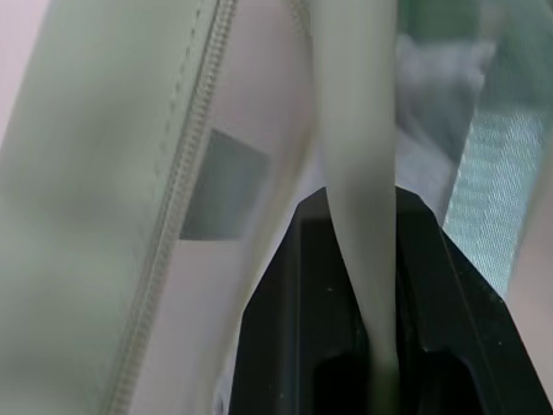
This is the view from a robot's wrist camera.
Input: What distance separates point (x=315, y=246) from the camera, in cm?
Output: Roughly 6.7 cm.
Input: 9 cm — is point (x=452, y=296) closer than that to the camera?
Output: yes
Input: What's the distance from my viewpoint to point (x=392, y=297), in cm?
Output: 6.4 cm from the camera.
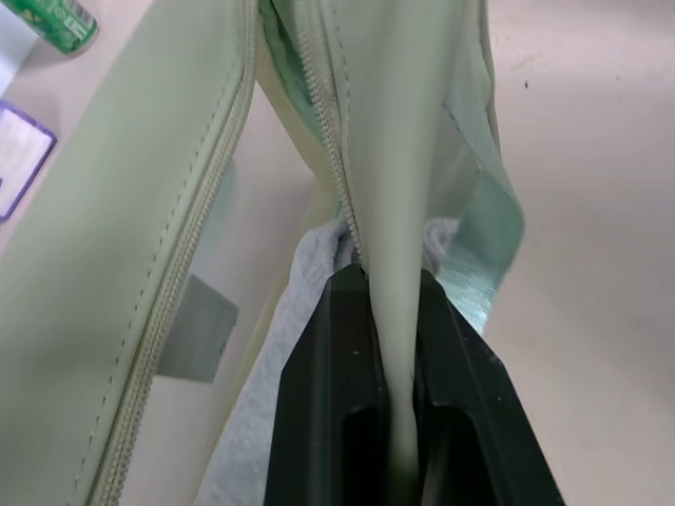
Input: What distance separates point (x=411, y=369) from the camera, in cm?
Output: Roughly 6.1 cm.
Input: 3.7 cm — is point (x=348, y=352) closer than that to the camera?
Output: no
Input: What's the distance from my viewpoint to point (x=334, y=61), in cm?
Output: 8.3 cm from the camera.
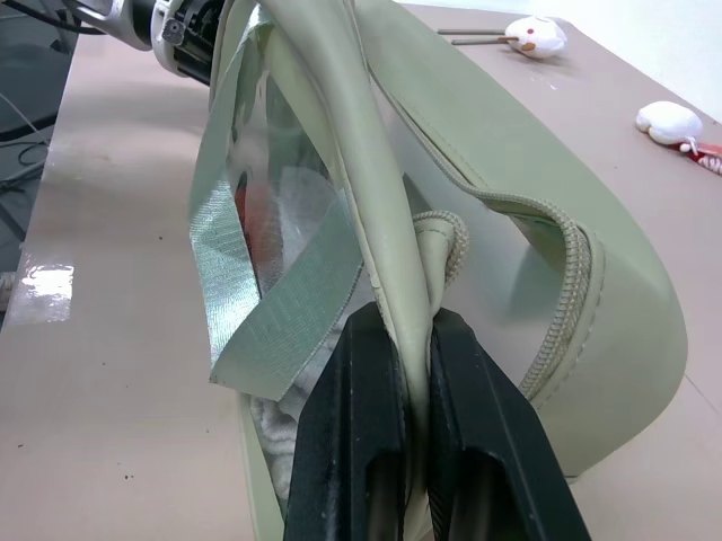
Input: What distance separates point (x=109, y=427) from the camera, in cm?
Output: Roughly 19.7 cm.
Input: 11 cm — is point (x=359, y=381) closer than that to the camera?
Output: yes
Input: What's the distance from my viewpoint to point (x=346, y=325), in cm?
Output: 7.8 cm from the camera.
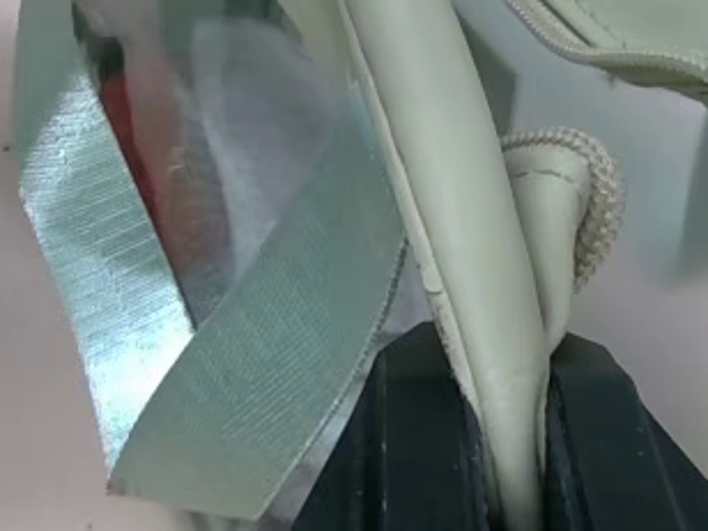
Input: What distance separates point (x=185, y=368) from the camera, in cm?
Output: Roughly 13.1 cm.
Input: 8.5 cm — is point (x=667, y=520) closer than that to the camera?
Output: yes
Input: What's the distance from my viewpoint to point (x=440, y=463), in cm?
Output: 6.5 cm from the camera.
